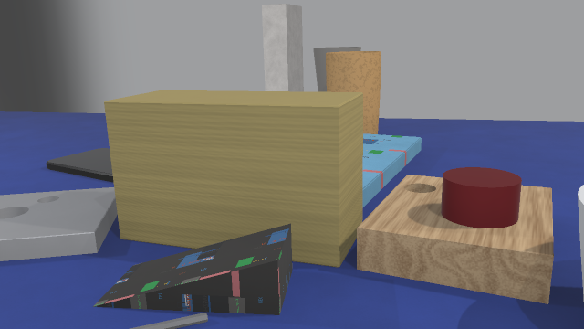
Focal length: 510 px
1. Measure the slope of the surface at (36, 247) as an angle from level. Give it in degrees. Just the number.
90
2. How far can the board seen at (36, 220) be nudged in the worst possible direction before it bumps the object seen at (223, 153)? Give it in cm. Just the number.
1.1
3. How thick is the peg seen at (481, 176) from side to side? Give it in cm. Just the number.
4.2
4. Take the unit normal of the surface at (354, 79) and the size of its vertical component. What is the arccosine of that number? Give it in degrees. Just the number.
89
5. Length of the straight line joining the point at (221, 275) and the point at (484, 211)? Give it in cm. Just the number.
14.4
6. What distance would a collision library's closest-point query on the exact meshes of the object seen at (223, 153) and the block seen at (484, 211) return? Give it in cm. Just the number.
1.0
